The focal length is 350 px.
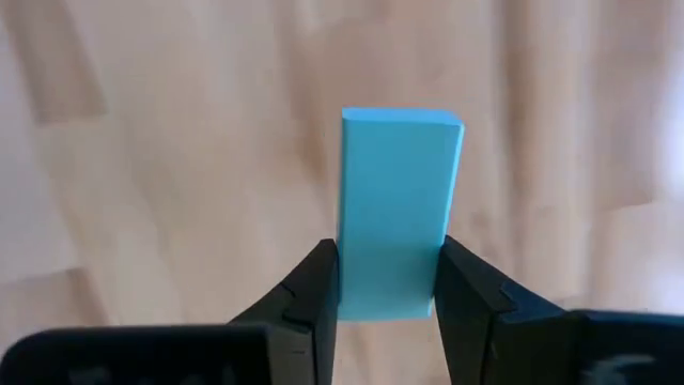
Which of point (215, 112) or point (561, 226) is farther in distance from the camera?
point (561, 226)

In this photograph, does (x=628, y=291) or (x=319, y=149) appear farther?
(x=628, y=291)

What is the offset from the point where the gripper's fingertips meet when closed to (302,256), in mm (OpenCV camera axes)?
(-34, 14, 70)

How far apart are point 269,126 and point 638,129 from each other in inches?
7.35

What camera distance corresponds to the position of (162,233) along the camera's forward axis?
170mm

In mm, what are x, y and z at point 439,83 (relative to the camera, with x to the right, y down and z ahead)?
(43, -52, 162)

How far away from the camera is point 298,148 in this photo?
6.49 inches

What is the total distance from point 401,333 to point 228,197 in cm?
12.2

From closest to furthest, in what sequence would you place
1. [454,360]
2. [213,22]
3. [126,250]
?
[454,360]
[213,22]
[126,250]

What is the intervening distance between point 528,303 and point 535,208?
137mm

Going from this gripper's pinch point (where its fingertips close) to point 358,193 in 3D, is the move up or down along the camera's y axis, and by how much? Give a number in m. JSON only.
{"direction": "up", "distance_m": 0.019}

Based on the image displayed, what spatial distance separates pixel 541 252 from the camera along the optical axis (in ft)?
0.629

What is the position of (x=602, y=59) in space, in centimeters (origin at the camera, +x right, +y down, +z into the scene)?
(12.2, -6.5, 16.6)

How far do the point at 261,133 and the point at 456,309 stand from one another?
0.388 feet

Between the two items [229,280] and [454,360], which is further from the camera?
[229,280]

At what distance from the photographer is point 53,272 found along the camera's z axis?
170 millimetres

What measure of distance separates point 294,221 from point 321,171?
29 millimetres

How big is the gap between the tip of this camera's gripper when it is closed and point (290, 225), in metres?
0.077

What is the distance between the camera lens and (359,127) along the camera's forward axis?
0.082 m

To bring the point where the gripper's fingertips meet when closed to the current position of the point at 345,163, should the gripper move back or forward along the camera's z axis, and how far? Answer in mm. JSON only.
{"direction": "back", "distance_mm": 24}

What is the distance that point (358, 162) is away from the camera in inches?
3.34

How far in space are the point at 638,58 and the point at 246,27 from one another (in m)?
0.186

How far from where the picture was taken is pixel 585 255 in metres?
0.195

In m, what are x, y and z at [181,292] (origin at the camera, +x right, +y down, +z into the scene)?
(-0.087, 0.051, 0.179)

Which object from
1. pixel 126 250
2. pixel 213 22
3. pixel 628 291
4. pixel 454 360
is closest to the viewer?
pixel 454 360

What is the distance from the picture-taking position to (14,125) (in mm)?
151

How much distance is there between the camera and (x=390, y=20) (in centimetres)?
15.3
